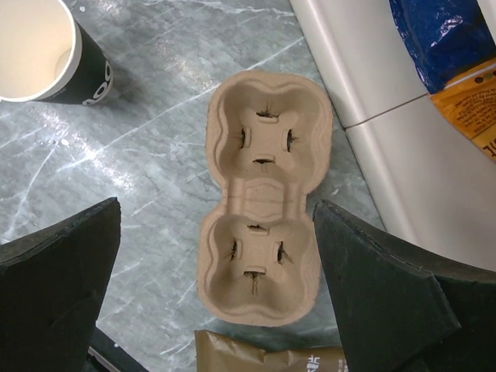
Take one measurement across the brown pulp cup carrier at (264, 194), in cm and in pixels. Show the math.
Real size ≈ 21.4 cm
Edge pixels: (254, 325), (274, 72)
Apparent size = √((274 - 254)² + (325 - 72)²) = 254 px
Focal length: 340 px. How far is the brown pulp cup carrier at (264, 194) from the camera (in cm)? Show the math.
Depth = focal length · real size / apparent size = 340 · 21.4 / 254 = 28.6 cm
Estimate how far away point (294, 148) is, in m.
0.316
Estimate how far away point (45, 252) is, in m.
0.089
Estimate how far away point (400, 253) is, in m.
0.085
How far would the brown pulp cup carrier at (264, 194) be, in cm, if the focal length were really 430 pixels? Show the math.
Depth = focal length · real size / apparent size = 430 · 21.4 / 254 = 36.2 cm
